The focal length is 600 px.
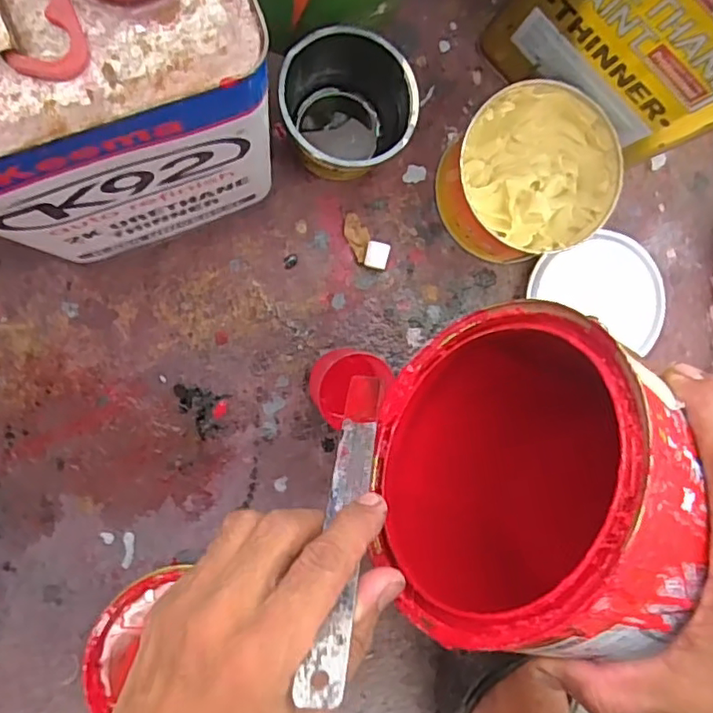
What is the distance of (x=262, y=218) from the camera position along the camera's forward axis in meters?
0.482

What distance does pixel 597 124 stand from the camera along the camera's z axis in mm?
456

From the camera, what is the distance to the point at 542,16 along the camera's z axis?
417 mm

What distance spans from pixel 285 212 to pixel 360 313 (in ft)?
0.336

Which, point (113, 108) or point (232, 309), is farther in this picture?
point (232, 309)

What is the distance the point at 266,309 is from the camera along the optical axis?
1.587 ft

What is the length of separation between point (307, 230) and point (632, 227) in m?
0.287

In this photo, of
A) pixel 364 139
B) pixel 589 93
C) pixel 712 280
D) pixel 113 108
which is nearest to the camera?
pixel 113 108

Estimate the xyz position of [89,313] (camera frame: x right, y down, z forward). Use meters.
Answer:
(-0.209, -0.033, 0.467)

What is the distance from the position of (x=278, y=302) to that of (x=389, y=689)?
0.338 m

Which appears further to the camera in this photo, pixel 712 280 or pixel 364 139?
pixel 712 280

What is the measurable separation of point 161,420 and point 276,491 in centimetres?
10.9

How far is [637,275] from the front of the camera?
0.527 metres

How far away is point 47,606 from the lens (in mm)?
474

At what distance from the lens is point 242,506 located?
48.5 centimetres

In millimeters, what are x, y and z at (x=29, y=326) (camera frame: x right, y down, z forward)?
(-252, -23, 460)

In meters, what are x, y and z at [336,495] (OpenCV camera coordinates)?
(-0.010, 0.071, 0.306)

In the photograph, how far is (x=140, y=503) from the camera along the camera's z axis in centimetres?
48.0

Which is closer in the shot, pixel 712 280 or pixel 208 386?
pixel 208 386

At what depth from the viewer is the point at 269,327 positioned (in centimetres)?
48.5

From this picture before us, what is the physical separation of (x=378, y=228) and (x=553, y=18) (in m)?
0.192

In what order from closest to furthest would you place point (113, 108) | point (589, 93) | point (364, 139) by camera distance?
1. point (113, 108)
2. point (589, 93)
3. point (364, 139)

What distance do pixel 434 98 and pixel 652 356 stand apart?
29.5 centimetres
